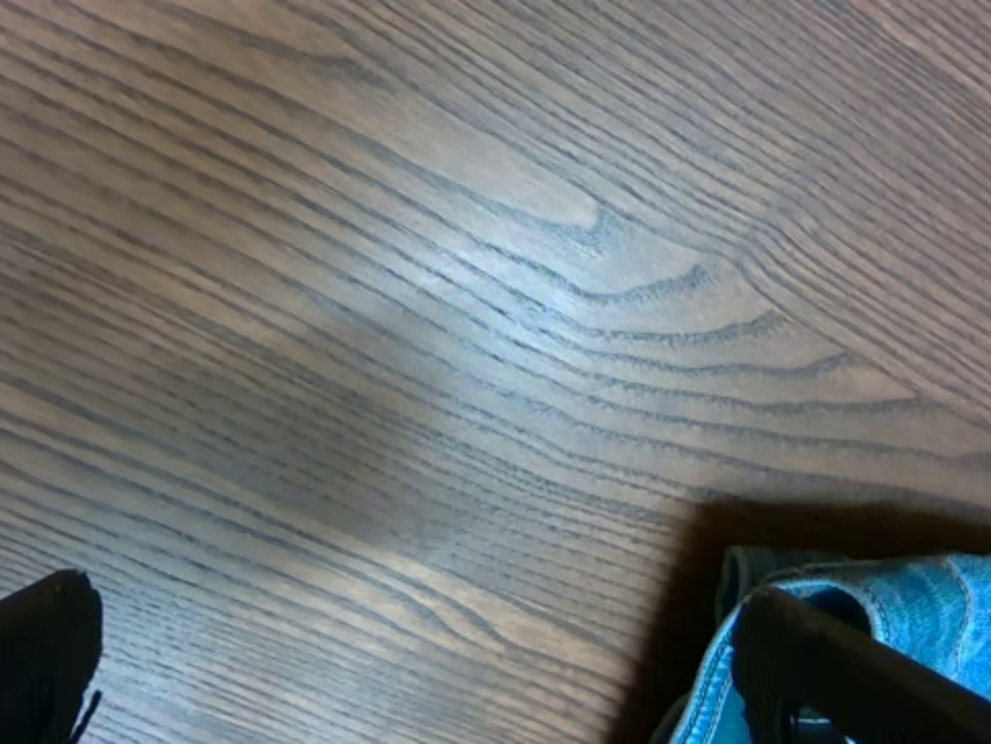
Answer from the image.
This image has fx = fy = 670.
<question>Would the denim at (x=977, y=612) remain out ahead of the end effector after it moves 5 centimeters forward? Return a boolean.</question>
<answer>True</answer>
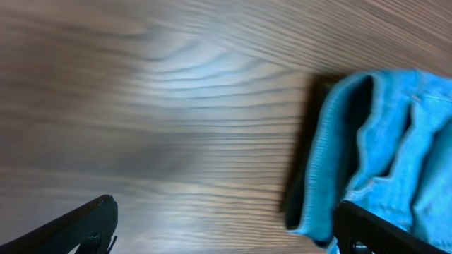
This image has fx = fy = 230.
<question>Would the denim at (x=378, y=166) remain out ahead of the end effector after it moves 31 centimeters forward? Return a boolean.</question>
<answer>False</answer>
